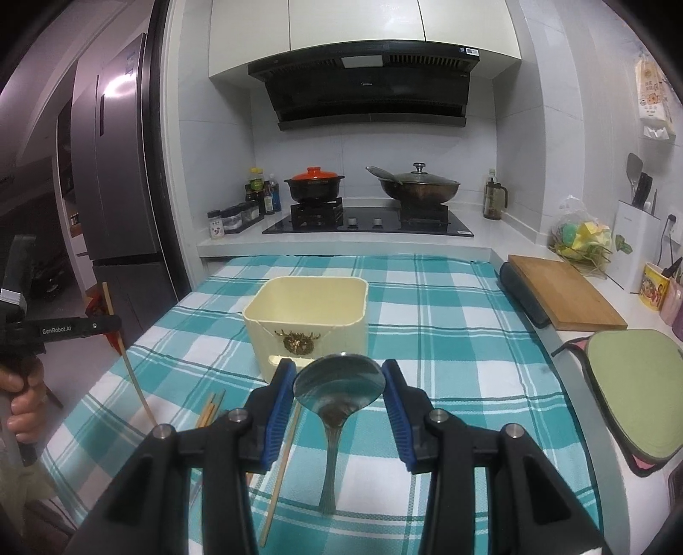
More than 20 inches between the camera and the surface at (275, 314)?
no
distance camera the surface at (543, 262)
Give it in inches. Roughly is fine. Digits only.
21
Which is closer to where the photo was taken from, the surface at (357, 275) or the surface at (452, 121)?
surface at (357, 275)
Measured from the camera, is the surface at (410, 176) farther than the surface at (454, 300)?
yes
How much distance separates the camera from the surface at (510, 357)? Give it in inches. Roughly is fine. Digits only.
15
